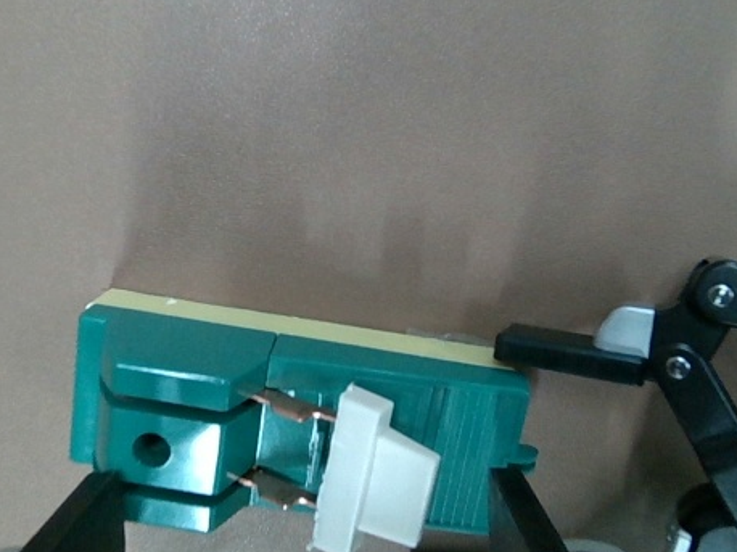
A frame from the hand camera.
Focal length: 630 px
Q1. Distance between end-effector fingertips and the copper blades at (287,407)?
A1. 2.9 cm

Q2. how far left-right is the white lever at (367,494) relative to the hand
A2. right by 1.5 cm

